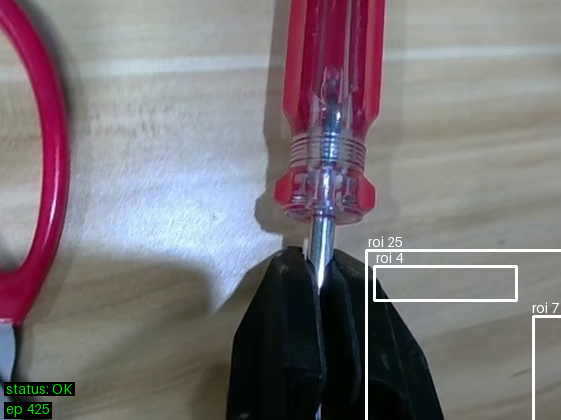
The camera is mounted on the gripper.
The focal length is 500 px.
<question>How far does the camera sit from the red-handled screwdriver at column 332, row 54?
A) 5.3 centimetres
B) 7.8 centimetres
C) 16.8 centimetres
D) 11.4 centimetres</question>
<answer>D) 11.4 centimetres</answer>
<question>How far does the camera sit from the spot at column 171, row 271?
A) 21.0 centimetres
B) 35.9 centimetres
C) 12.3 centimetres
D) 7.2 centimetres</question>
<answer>C) 12.3 centimetres</answer>
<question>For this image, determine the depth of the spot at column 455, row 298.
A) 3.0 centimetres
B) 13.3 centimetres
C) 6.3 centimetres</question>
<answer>B) 13.3 centimetres</answer>
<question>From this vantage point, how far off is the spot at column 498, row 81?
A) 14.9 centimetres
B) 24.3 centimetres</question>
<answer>A) 14.9 centimetres</answer>
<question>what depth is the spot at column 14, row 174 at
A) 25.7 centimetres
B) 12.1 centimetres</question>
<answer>B) 12.1 centimetres</answer>
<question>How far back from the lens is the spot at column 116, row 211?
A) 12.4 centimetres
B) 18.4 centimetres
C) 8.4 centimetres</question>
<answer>A) 12.4 centimetres</answer>
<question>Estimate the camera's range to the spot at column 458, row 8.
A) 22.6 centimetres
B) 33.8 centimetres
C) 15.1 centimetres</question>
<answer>C) 15.1 centimetres</answer>
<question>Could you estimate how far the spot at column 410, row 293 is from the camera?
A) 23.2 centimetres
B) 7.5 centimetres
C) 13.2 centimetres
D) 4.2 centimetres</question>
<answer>C) 13.2 centimetres</answer>
